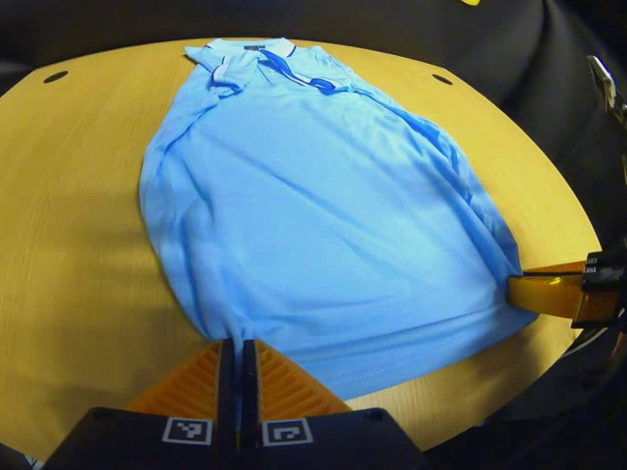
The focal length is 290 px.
Need depth of the worktop at 32,235 from the camera. 5.3 inches, roughly.
From the worktop at 32,235, how far is pixel 31,68? Estimated: 22.7 inches.
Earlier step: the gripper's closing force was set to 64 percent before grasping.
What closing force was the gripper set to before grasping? 64 percent
Compare the depth of pixel 131,389 and the shirt at 313,217; which is closer to the camera? Pixel 131,389, I think.
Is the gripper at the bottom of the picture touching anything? Yes, its closed fingers seem to be pinching the edge of the blue fabric.
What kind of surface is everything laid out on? It's a light wood-coloured tabletop with a rounded edge.
Tell me which of pixel 148,409 and pixel 149,330 is more distant from the lens. Pixel 149,330 lies farther out.
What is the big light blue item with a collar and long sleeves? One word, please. Shirt
